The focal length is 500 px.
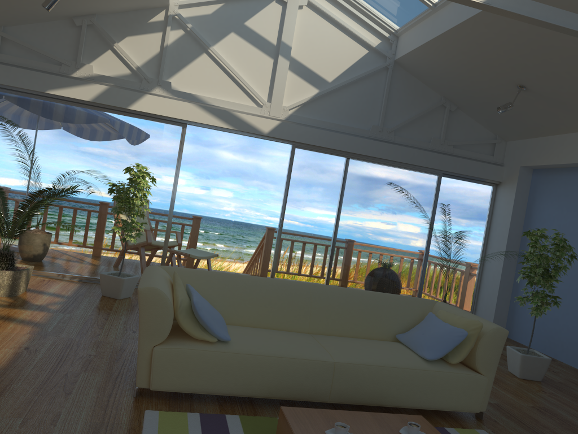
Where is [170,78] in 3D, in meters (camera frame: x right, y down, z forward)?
(-1.37, -1.59, 5.77)

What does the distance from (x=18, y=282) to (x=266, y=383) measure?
9.43 feet

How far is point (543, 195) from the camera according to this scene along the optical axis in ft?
20.4

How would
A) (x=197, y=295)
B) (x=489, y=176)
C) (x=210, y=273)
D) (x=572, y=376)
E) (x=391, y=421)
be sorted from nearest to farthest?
(x=391, y=421) → (x=197, y=295) → (x=210, y=273) → (x=572, y=376) → (x=489, y=176)

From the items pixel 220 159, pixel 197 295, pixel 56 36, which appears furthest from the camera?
pixel 220 159

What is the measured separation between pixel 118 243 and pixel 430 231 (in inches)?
154

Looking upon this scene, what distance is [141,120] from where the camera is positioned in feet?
18.9

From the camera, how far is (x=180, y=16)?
5.70 meters

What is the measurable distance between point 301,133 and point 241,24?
146 cm

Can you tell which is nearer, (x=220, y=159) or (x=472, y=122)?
(x=472, y=122)

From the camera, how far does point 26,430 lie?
231 cm

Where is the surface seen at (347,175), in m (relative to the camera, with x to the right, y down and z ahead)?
(0.74, -0.52, 6.31)

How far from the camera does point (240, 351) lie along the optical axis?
293 centimetres

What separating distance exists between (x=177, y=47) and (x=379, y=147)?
2.70 meters

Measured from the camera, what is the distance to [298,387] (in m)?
3.00

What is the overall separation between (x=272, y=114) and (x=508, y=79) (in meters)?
2.64

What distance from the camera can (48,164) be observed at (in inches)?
219

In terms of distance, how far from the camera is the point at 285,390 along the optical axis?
9.78 ft

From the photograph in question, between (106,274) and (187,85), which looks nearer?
(106,274)

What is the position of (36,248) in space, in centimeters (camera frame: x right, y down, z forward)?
(-281, 35, 558)

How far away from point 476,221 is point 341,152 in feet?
7.08

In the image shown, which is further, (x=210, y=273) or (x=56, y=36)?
(x=56, y=36)

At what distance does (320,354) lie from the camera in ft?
10.2
